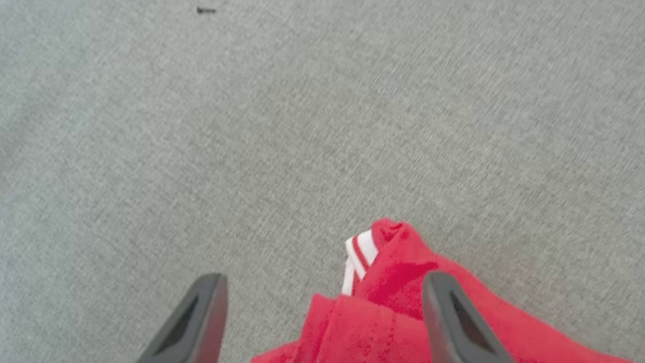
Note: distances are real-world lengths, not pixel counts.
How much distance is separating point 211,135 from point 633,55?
19.0cm

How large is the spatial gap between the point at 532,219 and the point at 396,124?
7.0 cm

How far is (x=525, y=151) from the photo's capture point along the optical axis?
20.1 centimetres

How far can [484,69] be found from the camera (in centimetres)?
22.1

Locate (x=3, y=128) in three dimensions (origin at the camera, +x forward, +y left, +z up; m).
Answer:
(0.277, 0.175, 0.029)

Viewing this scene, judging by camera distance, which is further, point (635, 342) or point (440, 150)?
point (440, 150)

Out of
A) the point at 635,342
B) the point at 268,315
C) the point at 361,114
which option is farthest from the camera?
the point at 361,114

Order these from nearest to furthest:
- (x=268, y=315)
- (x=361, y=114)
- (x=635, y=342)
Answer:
(x=635, y=342) → (x=268, y=315) → (x=361, y=114)

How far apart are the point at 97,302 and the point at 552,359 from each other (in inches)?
7.50

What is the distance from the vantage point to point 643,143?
193 millimetres

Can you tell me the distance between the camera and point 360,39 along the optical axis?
0.240 meters

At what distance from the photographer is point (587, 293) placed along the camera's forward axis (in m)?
0.174

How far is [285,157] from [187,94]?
0.065m

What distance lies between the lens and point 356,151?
216 mm

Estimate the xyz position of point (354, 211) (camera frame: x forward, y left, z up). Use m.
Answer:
(0.205, -0.013, -0.013)

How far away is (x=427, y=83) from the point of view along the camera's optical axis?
223mm

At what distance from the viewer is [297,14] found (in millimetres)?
255

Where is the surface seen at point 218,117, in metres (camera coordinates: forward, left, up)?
(0.239, 0.049, 0.030)

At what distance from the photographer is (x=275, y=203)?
0.215 metres

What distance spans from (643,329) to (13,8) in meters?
0.371

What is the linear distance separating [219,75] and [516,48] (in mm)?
139

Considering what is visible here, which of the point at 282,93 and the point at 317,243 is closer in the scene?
the point at 317,243
